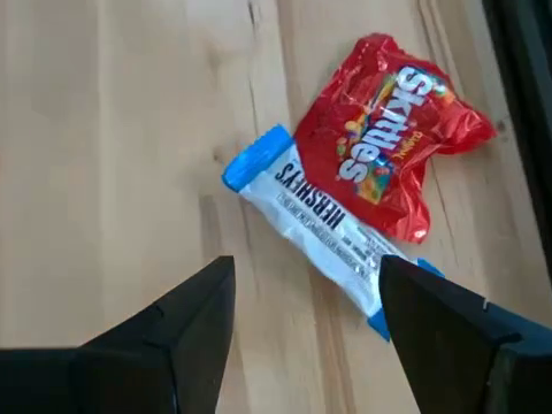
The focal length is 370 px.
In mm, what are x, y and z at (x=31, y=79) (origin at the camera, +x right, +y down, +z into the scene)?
(-118, -61, 179)

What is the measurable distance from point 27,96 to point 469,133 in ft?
0.654

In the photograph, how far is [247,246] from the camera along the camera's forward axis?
15.8 cm

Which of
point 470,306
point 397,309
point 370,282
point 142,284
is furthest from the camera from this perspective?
point 142,284

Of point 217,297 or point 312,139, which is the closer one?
point 217,297

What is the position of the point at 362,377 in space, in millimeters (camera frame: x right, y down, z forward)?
(34, 67, 146)

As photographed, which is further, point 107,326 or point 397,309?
point 107,326

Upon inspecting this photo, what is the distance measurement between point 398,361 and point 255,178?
91mm

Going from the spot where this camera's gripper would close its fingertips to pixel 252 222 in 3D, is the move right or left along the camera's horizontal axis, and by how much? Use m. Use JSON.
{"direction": "left", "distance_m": 0.021}

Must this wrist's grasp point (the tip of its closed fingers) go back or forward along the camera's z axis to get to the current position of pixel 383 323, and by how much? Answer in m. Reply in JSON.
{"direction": "forward", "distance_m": 0.030}

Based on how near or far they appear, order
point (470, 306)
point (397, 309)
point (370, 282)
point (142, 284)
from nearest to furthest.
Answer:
point (470, 306), point (397, 309), point (370, 282), point (142, 284)

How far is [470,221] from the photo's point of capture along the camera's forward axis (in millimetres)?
154

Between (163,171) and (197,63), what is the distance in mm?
54

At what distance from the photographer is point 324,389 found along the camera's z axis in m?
0.146

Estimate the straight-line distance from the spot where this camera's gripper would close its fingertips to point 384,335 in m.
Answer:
0.053

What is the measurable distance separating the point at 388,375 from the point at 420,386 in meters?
0.069

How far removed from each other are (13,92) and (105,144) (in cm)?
5.5

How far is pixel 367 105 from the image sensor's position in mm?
156

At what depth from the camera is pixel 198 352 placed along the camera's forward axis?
0.071m

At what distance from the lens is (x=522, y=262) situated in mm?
150

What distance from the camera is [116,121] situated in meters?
0.172

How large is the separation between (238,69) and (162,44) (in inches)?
1.56

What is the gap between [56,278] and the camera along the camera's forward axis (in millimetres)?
161

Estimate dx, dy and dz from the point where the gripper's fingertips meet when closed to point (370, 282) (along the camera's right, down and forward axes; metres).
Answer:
(0.024, 0.009, 0.028)

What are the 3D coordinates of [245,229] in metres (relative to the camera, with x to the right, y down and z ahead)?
(-0.013, 0.010, 0.160)

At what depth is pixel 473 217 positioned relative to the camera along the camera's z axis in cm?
15.4
